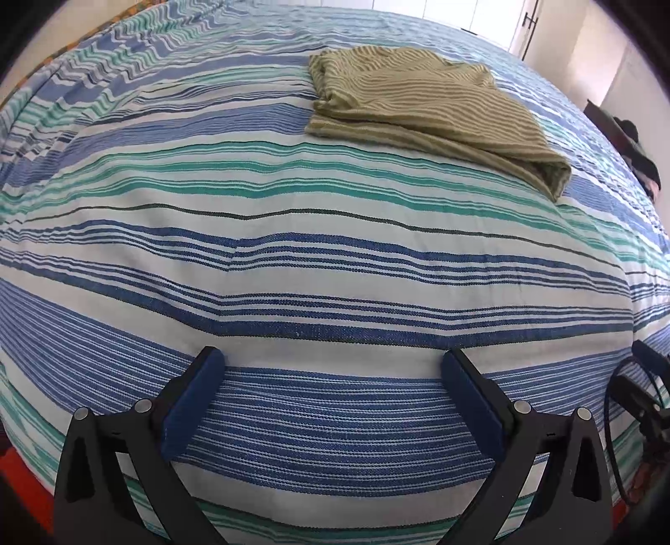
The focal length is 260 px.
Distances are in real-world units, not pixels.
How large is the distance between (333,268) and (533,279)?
0.106 metres

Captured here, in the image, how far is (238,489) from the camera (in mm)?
61

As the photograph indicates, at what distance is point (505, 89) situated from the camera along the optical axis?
27.1 centimetres

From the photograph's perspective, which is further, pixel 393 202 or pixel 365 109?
pixel 365 109

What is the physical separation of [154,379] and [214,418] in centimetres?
2.8

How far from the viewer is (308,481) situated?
0.065 m

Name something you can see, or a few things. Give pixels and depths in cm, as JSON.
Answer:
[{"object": "striped bedspread", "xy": [292, 259], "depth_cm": 10.4}]

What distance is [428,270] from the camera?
0.344ft

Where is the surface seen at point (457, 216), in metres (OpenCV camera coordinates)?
(0.065, -0.032, 0.121)

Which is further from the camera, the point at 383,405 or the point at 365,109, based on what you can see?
the point at 365,109

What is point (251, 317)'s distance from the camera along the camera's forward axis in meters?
0.091

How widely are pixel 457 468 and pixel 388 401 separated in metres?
0.041

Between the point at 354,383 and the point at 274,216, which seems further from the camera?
the point at 274,216

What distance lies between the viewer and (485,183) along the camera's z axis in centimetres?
13.9

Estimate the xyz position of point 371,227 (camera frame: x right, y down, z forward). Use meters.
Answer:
(0.018, -0.023, 0.114)

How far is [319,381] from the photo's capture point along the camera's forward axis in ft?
0.267

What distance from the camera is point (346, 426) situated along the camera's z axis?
75 millimetres
